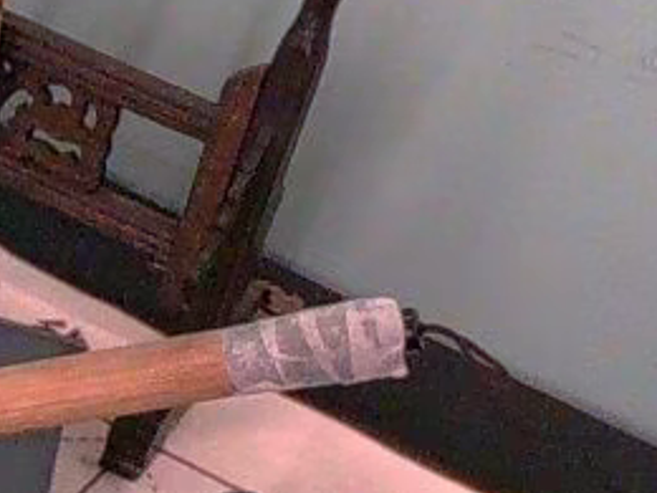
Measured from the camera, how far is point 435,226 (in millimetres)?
435

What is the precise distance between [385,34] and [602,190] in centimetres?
11.1

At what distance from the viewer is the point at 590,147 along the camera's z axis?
0.40 meters

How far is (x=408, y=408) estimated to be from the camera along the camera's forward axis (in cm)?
40.0

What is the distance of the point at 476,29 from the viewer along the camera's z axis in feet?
1.30

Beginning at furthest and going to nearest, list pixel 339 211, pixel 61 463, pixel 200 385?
1. pixel 339 211
2. pixel 61 463
3. pixel 200 385

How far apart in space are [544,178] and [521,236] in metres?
0.03

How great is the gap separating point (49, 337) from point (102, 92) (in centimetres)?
9.3

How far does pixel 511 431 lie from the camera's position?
40.8 centimetres

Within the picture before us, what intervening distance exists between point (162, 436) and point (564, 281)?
18.6 cm

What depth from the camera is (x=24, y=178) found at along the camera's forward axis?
347 millimetres

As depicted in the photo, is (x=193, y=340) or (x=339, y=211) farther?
(x=339, y=211)

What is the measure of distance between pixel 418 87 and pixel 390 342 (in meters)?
0.25

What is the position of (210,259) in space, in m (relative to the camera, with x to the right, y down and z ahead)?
(-0.036, 0.004, 0.314)

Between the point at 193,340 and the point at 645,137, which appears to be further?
the point at 645,137

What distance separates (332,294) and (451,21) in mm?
135

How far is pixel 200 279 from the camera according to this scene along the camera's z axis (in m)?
0.32

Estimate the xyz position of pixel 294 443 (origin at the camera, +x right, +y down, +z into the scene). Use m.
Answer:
(-0.011, 0.070, 0.359)

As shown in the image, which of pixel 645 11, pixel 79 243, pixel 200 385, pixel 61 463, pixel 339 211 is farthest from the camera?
pixel 339 211

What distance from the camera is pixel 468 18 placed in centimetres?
39.5

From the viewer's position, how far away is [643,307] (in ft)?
1.36

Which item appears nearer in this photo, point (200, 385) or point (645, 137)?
point (200, 385)

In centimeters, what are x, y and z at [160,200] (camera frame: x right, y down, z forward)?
(-7.6, -2.1, 46.4)
